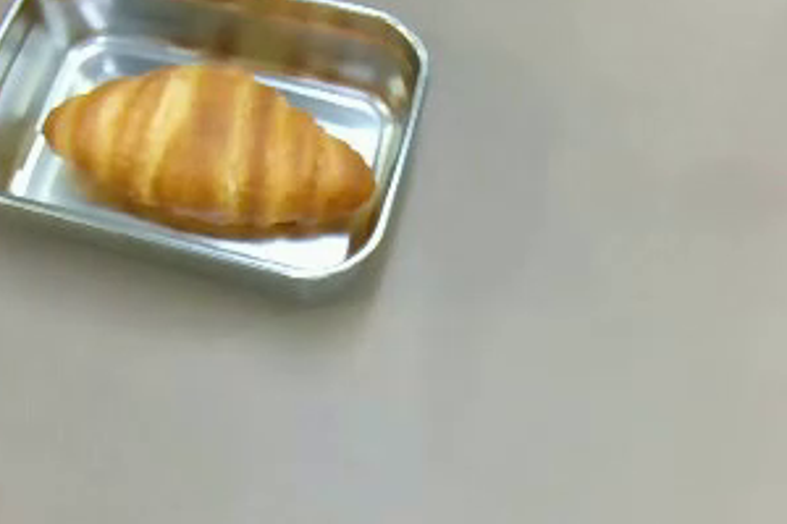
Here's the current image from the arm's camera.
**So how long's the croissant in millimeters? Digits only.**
130

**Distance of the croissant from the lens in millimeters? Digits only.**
391

